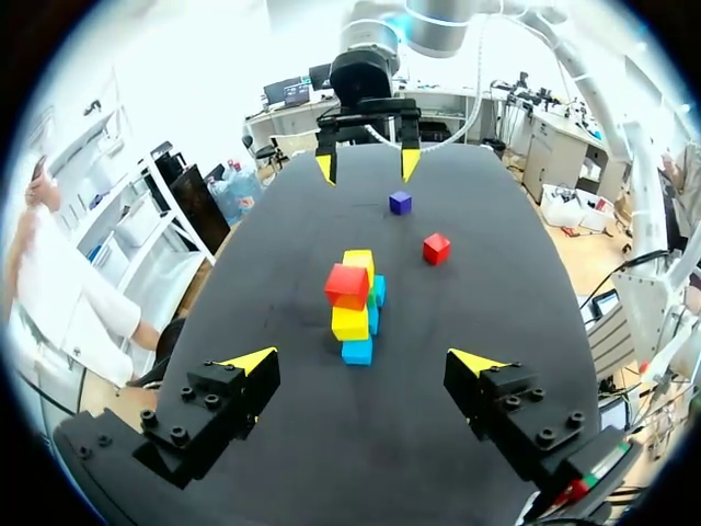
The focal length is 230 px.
Input: ok so the surface at (181,375) and the surface at (215,422), which one is further away from the camera in this shot
Output: Looks like the surface at (181,375).
Input: ok so the surface at (205,255) and the surface at (530,333), which one is further away from the camera in this shot
Output: Looks like the surface at (205,255).
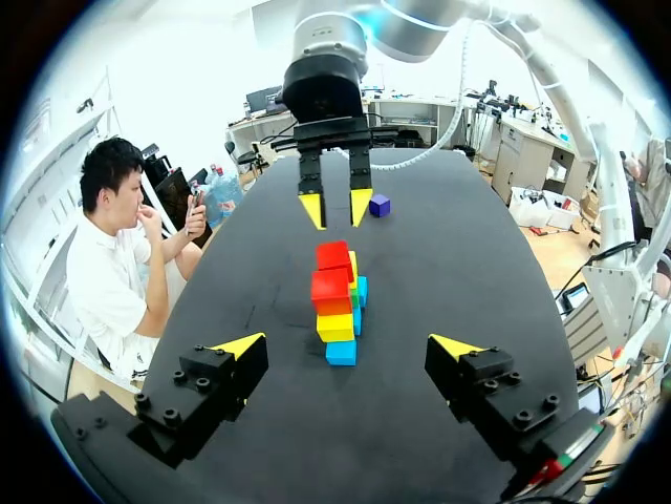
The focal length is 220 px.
Input: ok so the surface at (157,279) and the surface at (418,86), which one is further away from the camera in this shot
Output: Looks like the surface at (418,86).
Input: ok so the surface at (233,120) and the surface at (447,155), which one is further away from the camera in this shot
Output: Looks like the surface at (233,120).
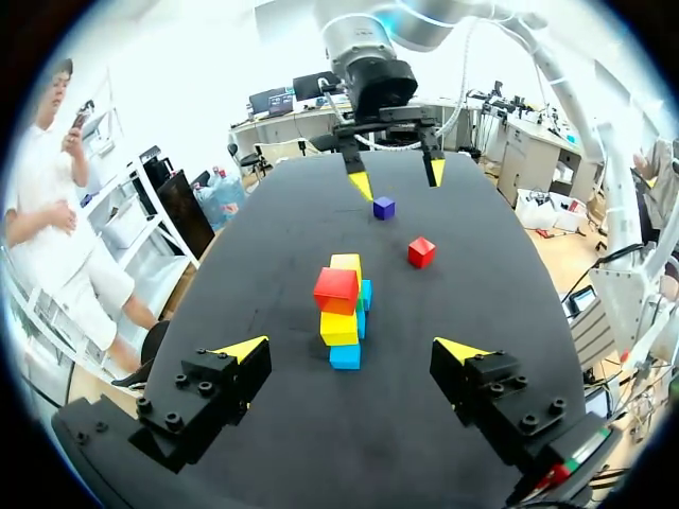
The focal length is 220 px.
Input: ok so the surface at (301,393) and the surface at (468,129), which one is further away from the camera in this shot
Output: Looks like the surface at (468,129).
Input: ok so the surface at (308,189) and the surface at (517,231), which one is further away from the camera in this shot
Output: Looks like the surface at (308,189).
